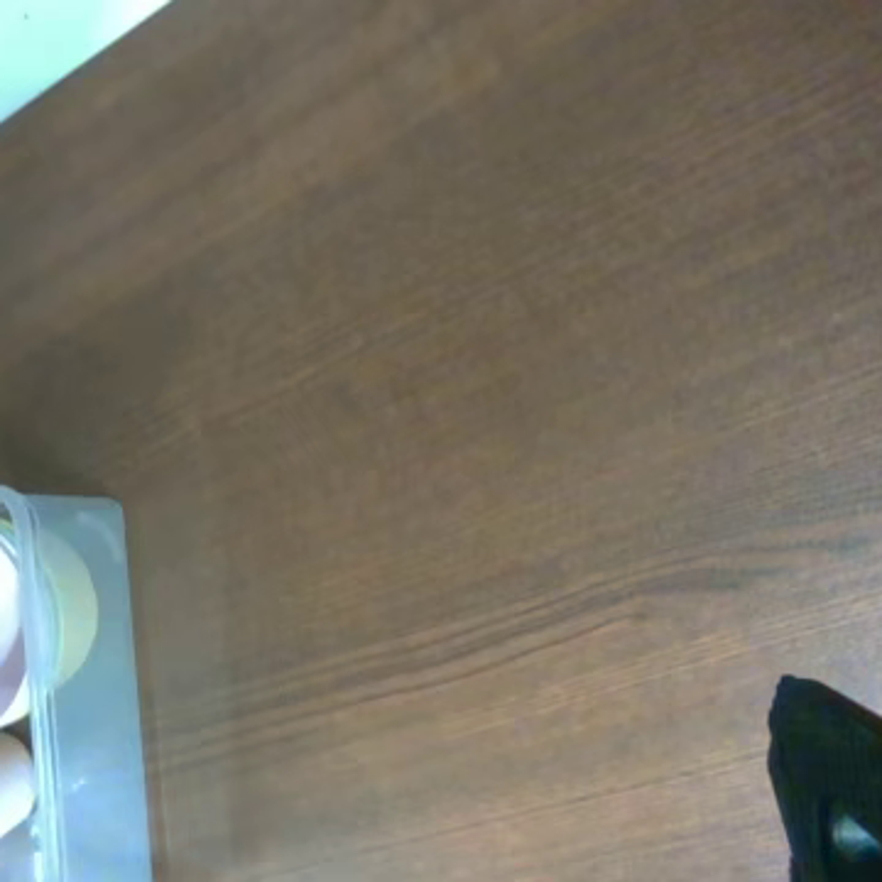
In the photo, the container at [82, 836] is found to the left of the gripper.
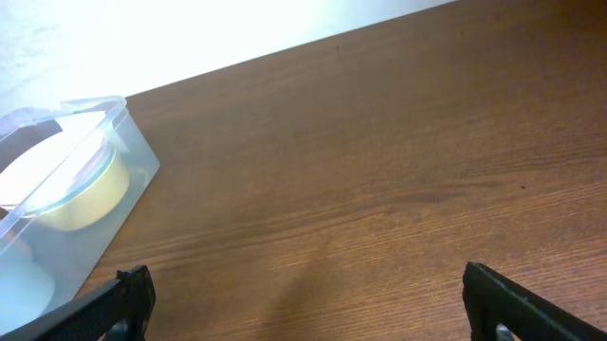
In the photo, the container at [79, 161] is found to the left of the gripper.
